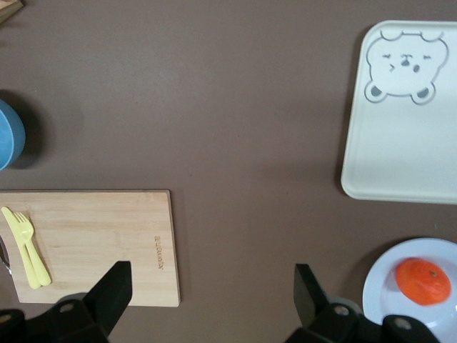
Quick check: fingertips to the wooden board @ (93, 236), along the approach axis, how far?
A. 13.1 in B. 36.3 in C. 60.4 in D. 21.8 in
A
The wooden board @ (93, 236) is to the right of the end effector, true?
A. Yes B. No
B
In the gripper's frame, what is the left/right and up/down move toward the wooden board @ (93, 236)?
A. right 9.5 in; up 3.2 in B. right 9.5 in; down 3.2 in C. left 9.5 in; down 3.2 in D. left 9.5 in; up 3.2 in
C
